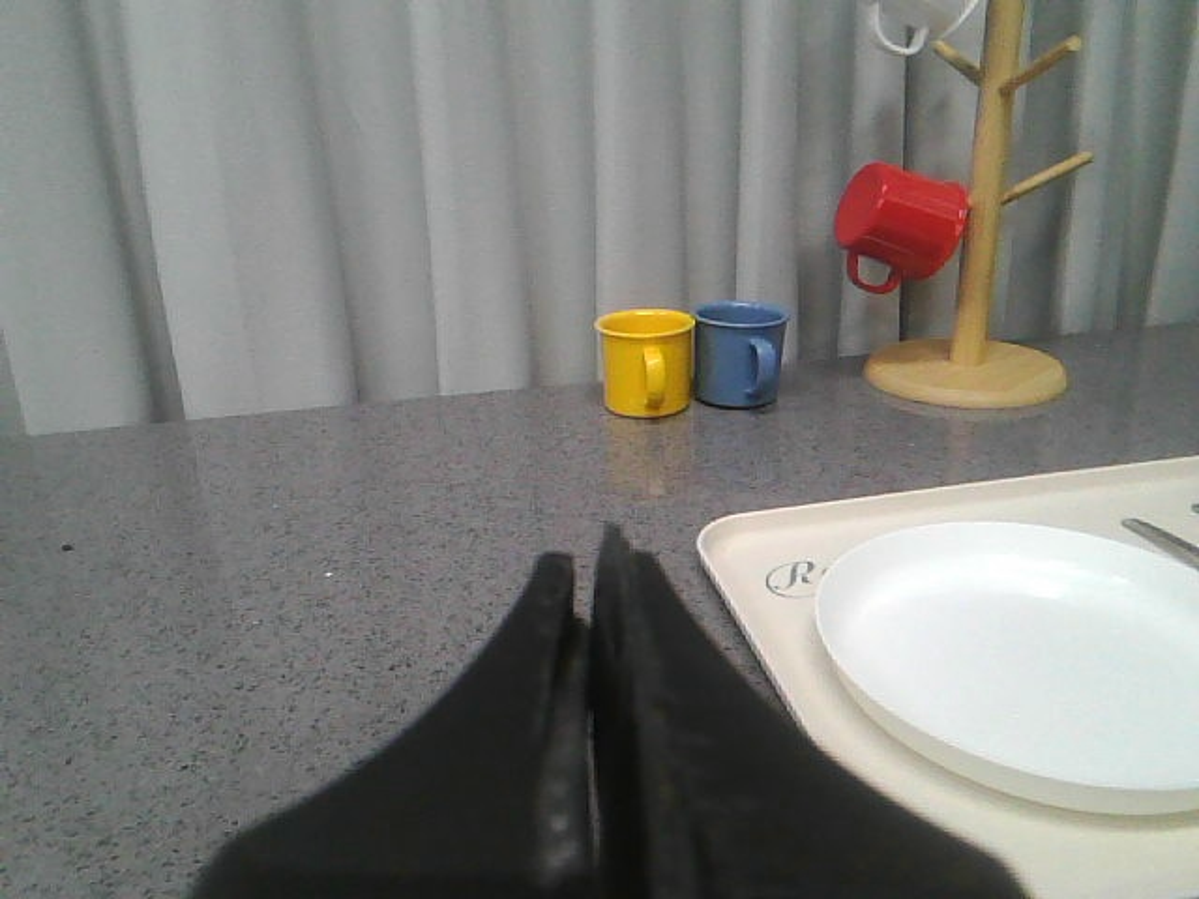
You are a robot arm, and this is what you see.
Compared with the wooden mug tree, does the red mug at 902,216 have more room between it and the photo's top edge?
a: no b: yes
a
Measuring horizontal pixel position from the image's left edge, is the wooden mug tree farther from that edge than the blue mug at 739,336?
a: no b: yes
b
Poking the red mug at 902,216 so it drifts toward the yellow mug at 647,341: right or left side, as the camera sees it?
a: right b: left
a
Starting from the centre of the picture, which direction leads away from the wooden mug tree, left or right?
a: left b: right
a
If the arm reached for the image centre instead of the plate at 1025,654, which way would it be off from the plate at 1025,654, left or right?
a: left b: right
a
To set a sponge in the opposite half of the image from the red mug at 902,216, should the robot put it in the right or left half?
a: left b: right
a
